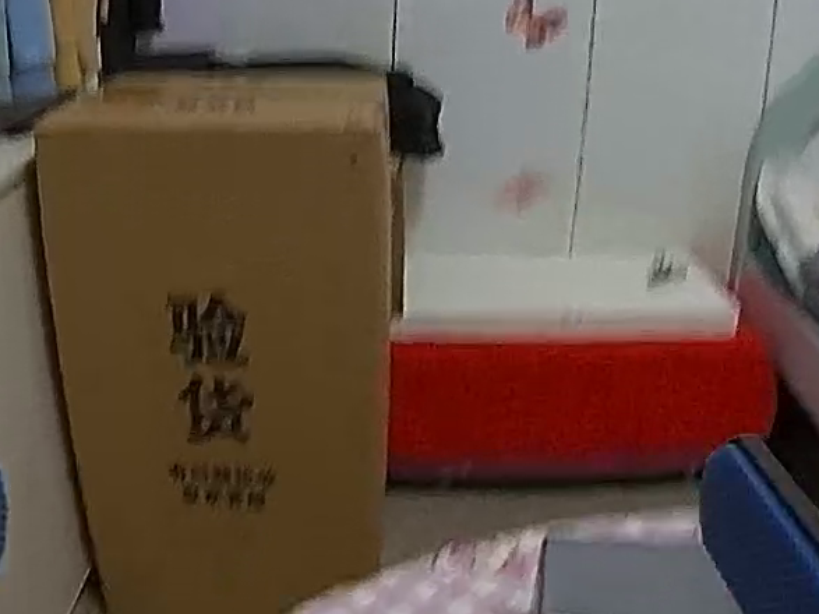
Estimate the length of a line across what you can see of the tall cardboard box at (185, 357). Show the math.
True span ≈ 44.1 cm
Edges: (59, 357), (387, 357)
Span in pixels = 387 - 59 = 328 px
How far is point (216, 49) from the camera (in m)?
1.650
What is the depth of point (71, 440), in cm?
118.3
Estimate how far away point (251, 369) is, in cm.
110.5
